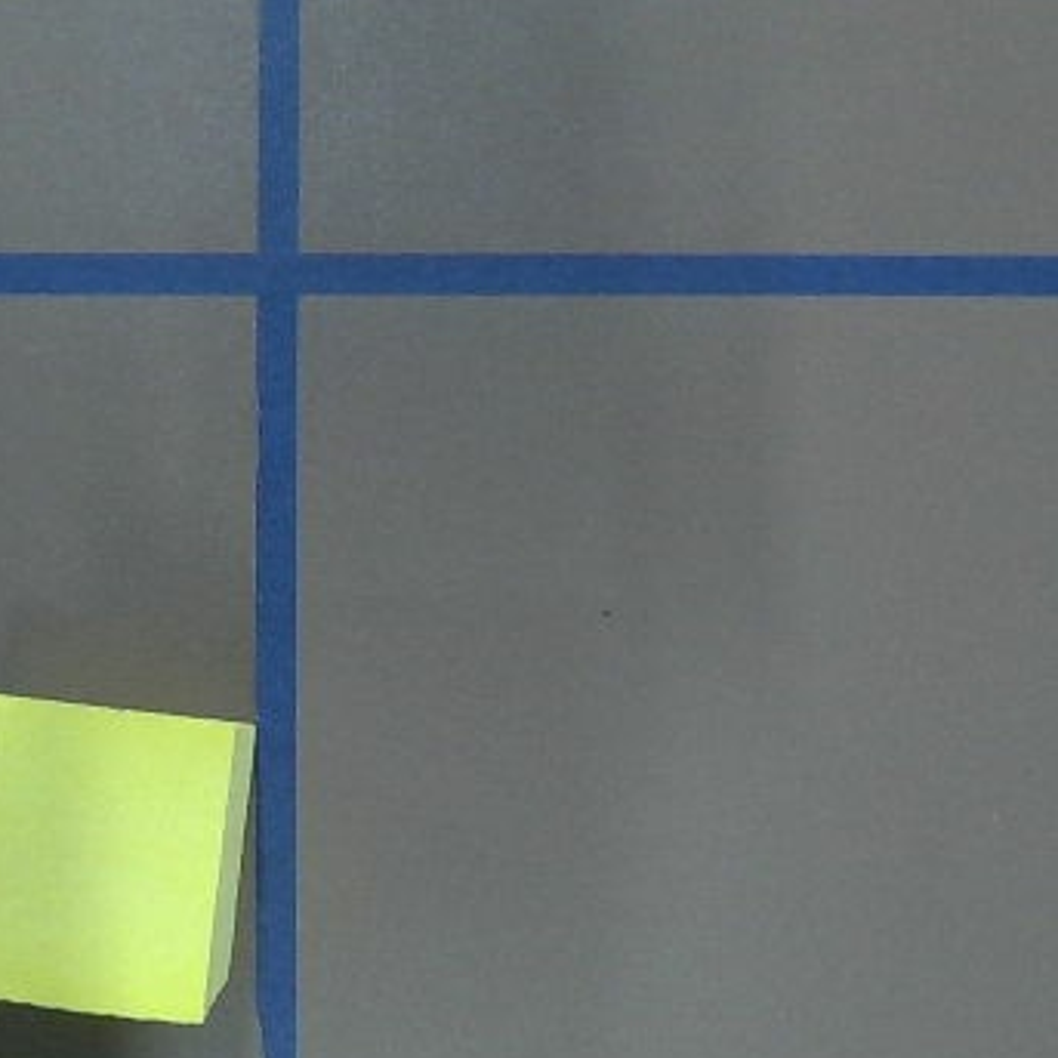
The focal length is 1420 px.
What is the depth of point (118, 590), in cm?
35.0
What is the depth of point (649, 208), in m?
0.352
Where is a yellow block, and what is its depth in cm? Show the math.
Pixel: (84, 825)
Edges: (64, 1007), (100, 706)
Size in pixels = √((100 − 64)² + (1007 − 706)²) = 303 px
Physical size ≈ 6.1 cm
Depth = focal length × physical size / size in pixels = 1420 × 6.1 / 303 = 28.6 cm
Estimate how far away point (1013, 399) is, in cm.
35.3
